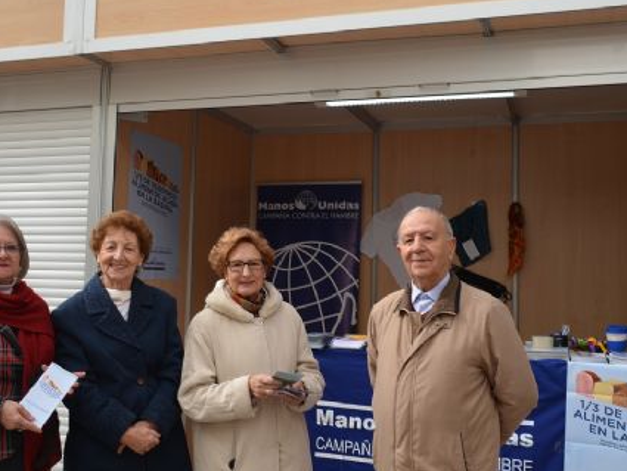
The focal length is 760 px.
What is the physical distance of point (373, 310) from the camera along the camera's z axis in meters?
2.86

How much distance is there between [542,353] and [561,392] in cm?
23

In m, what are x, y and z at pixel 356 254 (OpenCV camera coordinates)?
(0.37, 0.16, 6.55)

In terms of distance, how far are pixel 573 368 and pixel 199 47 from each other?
254 cm

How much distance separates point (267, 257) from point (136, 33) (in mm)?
1853

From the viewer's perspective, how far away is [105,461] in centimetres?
276

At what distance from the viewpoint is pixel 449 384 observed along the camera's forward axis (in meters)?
2.41

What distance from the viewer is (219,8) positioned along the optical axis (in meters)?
4.02

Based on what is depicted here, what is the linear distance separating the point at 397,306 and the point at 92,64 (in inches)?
107

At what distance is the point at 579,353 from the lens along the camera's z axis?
4064mm

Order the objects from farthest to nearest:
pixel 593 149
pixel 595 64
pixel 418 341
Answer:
1. pixel 593 149
2. pixel 595 64
3. pixel 418 341

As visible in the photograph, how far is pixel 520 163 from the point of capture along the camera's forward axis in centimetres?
623

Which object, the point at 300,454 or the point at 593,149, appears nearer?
the point at 300,454

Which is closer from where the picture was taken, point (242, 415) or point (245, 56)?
point (242, 415)

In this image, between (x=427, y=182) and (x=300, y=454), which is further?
(x=427, y=182)

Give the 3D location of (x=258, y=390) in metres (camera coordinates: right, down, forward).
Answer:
(-0.19, 0.54, 2.66)

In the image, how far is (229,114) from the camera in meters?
6.32

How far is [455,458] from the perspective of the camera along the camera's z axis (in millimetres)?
2406

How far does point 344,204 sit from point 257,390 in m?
4.08

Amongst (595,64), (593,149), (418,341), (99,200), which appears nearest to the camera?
(418,341)

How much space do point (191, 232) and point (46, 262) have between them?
127cm

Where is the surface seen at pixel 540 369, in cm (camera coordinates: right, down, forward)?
(114, 67, 387)

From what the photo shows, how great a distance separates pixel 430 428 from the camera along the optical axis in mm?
2417
